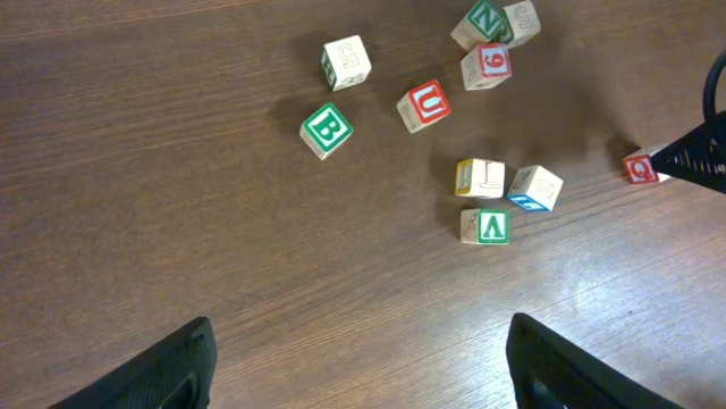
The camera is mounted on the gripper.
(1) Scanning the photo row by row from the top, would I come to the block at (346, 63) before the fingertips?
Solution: Yes.
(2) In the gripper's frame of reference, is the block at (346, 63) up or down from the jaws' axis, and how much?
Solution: The up/down move of the end effector in its own frame that lines it up with the block at (346, 63) is 45 mm up.
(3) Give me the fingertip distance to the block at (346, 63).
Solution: From the fingertips, the distance to the block at (346, 63) comes to 246 mm.
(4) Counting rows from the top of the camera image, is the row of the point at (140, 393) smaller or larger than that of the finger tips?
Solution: The row number is larger for the point at (140, 393).
